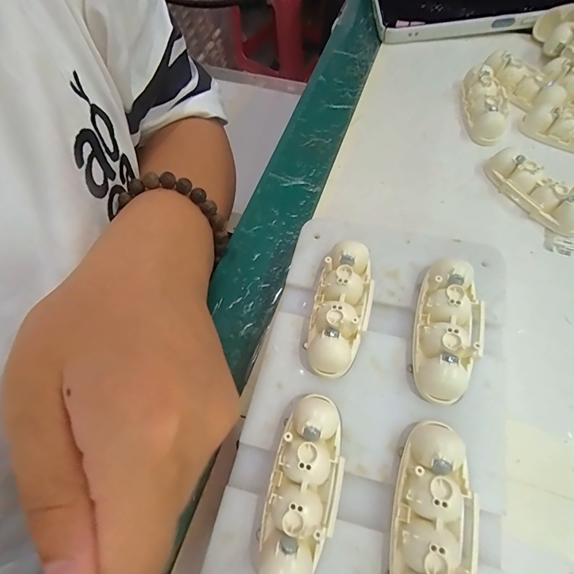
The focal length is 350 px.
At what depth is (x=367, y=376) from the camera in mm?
147

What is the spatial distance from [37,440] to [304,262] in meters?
0.123

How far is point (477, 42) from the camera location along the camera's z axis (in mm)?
275

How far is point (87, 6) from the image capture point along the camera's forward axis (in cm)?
16.1

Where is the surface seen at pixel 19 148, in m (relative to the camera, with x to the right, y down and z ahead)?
(-0.101, -0.052, 0.134)

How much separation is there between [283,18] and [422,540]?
143.3 cm

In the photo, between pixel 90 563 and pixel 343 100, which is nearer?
pixel 90 563

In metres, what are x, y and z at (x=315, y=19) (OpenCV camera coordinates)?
(0.111, -1.029, 1.357)

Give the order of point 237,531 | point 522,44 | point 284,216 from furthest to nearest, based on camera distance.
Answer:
point 522,44 → point 284,216 → point 237,531

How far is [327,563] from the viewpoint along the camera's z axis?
4.73 inches

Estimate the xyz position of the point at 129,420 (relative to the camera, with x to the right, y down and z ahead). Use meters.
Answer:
(-0.041, 0.035, 0.091)

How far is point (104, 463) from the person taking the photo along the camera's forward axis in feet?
0.290

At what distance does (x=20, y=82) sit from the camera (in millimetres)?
130

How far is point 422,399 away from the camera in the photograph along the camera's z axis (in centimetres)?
14.1

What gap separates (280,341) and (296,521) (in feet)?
0.223

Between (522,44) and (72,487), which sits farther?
(522,44)

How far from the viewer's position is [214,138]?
10.30 inches

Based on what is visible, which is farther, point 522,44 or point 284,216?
point 522,44

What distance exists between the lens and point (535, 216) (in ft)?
0.638

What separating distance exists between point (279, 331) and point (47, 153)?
4.64 inches

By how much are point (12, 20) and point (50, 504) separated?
16.0 centimetres

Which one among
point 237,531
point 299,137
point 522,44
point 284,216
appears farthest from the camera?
point 522,44

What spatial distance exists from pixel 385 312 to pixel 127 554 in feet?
0.420
